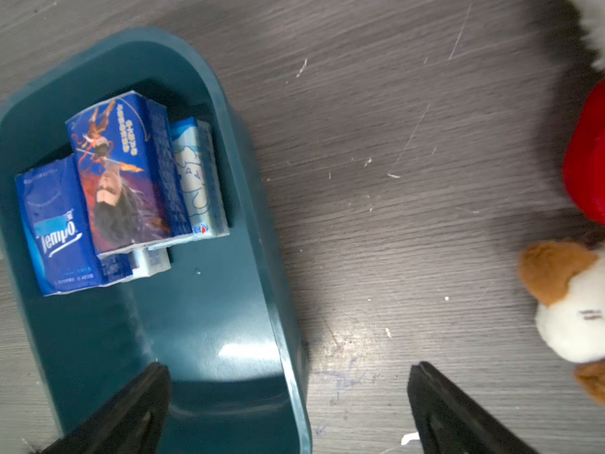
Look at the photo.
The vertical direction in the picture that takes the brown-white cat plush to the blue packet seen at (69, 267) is up.
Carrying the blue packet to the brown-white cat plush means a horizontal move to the right in the frame.
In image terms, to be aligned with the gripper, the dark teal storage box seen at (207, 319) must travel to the right.
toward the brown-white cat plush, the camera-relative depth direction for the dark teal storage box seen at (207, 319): closer
